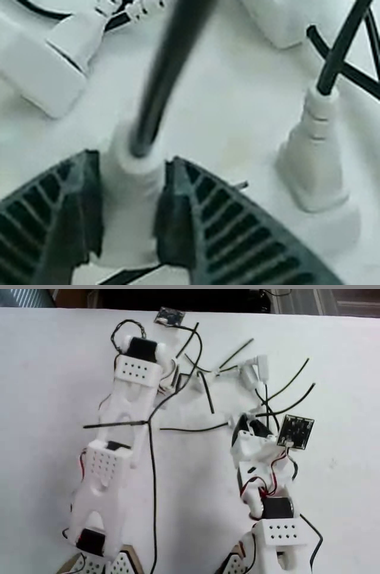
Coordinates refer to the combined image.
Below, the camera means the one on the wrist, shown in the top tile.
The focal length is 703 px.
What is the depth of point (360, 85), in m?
0.247
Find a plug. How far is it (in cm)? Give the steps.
Position in the image: (132, 206)
Opposite edges: (103, 193), (160, 195)
Size in pixels = √((160 - 103)² + (195 - 193)²) = 57 px
Physical size ≈ 1.1 cm
Depth = focal length · physical size / size in pixels = 703 · 1.1 / 57 = 13.6 cm
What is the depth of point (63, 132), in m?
0.275
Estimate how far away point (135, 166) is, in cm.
12.3
